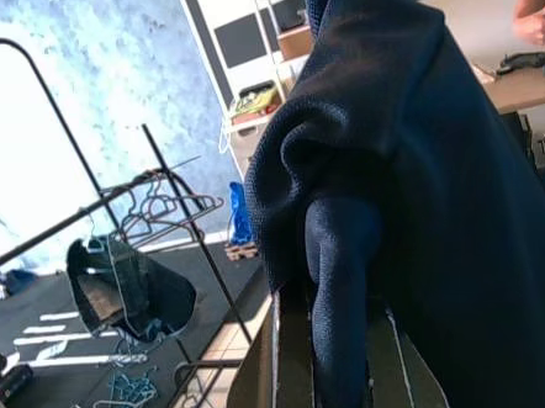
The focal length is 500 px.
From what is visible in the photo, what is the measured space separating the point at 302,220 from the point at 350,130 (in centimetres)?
1.8

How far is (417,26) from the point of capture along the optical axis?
0.367 feet

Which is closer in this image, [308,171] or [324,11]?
[308,171]

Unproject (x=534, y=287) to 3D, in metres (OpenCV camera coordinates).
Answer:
(0.056, 0.018, 0.104)

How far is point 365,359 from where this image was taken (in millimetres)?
71

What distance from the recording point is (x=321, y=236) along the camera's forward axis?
0.266ft

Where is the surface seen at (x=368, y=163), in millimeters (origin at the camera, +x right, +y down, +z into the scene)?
(17, -7, 90)

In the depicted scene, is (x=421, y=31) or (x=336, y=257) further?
(x=421, y=31)

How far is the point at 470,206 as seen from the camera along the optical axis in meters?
0.103

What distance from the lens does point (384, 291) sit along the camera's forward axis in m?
0.097

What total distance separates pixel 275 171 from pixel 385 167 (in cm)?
2.0

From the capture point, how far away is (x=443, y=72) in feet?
0.356

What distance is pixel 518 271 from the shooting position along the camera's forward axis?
0.334 feet

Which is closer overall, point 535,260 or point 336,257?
point 336,257

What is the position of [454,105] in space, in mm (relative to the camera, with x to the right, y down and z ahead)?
(39, -21, 106)

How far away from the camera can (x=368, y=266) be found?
9.0 centimetres

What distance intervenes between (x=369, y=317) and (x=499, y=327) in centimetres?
3.4

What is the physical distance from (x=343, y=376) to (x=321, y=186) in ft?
0.111

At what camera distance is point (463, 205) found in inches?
4.02

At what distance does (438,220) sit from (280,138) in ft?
0.115

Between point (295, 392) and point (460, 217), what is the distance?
0.054 m
